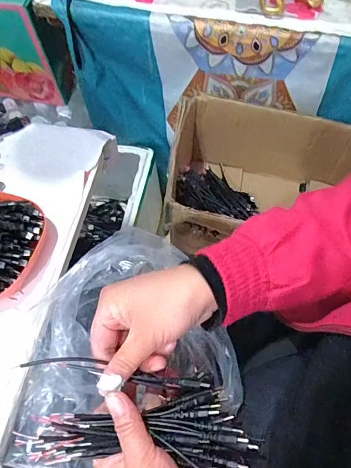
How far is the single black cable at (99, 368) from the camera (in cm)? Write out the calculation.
Opposite edges: (33, 360), (208, 389)
Real span: about 14.7 cm
Apparent span = sqrt((208 - 33)^2 + (389 - 360)^2) = 177 px
Focal length: about 370 px
Depth = focal length * real span / apparent span = 370 * 14.7 / 177 = 30.7 cm
